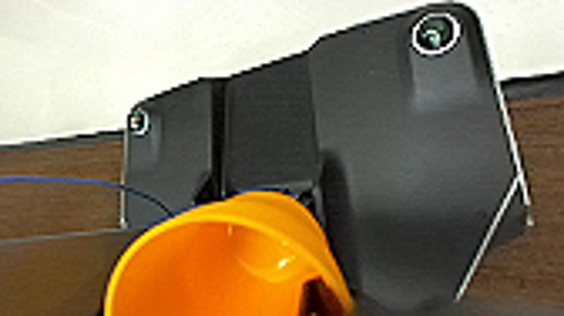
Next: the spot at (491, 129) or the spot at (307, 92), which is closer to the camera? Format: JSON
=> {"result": "spot at (491, 129)"}
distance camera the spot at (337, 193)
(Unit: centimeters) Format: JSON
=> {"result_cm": 41.3}
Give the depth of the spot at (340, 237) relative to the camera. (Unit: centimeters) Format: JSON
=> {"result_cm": 40.0}
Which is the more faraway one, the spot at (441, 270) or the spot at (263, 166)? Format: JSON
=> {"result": "spot at (263, 166)"}
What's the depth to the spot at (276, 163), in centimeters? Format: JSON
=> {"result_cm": 50.6}
